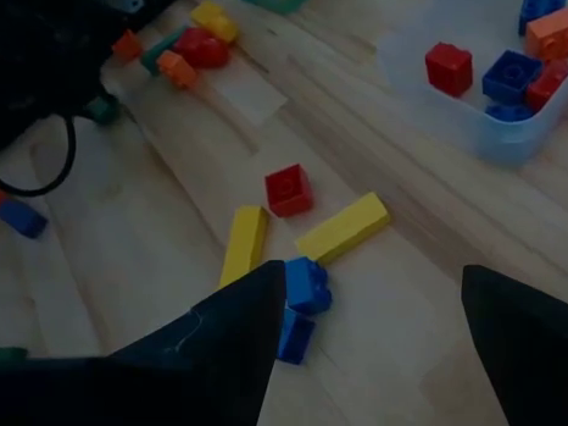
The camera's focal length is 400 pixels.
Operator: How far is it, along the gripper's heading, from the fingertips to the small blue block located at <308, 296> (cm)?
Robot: 12.7cm
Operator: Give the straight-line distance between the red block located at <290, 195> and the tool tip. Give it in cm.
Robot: 21.8cm
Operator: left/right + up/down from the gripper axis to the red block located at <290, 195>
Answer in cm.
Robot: left 5.3cm, down 4.7cm
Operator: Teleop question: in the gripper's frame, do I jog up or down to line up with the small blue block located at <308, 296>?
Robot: down
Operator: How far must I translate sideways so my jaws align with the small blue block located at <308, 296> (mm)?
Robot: left 33mm
